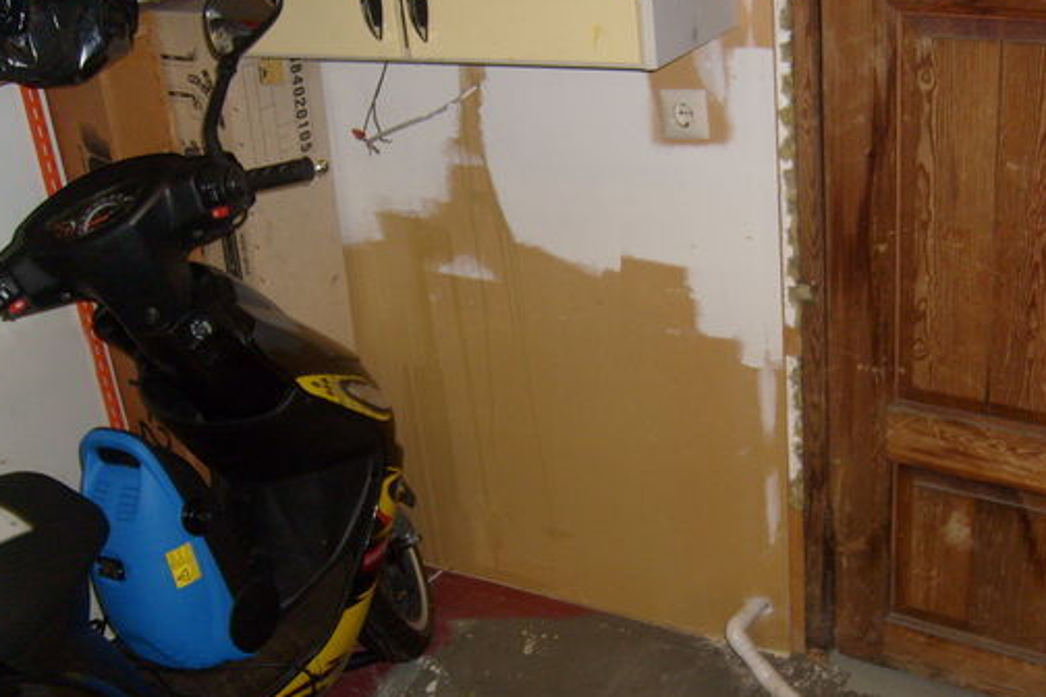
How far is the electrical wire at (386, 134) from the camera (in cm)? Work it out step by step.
Endpoints: (361, 146), (479, 78)
True size: about 24.3 cm
Apparent size = sqrt((479 - 361)^2 + (146 - 78)^2) = 136 px
Focal length: about 1340 px
Distance from the camera = focal length * true size / apparent size = 1340 * 24.3 / 136 = 239.4 cm
